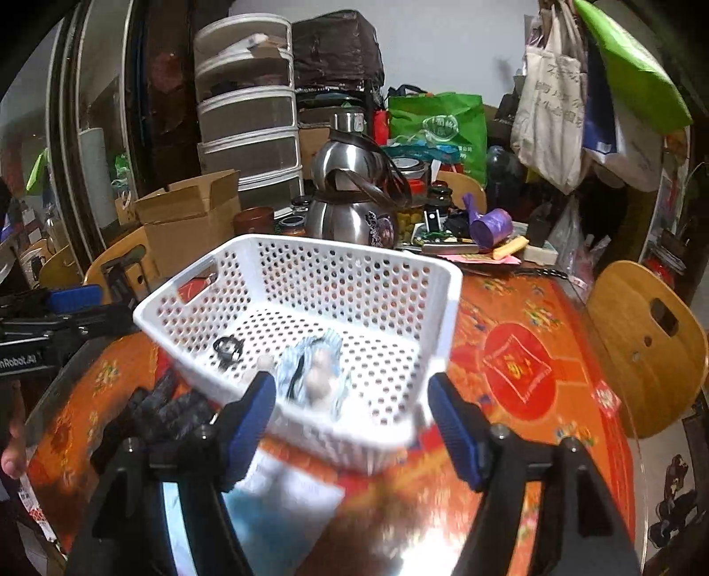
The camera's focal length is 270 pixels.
Question: At what distance from the camera does the black glove at column 171, row 410 appear?
Answer: 24.6 cm.

Question: If you measured from the camera, would the surface at column 218, row 313 or the drawer tower at column 248, row 133 be closer?
Answer: The surface at column 218, row 313.

Question: Please tell me the depth of the surface at column 461, row 461 as seen from the camera.
Answer: 7.4 cm.

Question: Tell me the distance from the viewpoint to the steel kettle at column 355, row 208.
Answer: 38.8 cm.

Question: Can you tell me which is farther away, the cardboard box at column 191, row 217 or the light blue cloth at column 275, row 492?
Answer: The cardboard box.

Question: Am I right that the blue-haired plush doll at column 317, row 370 is closer to the camera than the surface at column 456, row 208, or not? Answer yes or no.
Answer: Yes.

Question: i need the depth for the surface at column 456, row 514
Answer: 17.1 cm.

Question: How far back from the lens is the surface at column 549, row 398?
Answer: 25.0 cm.

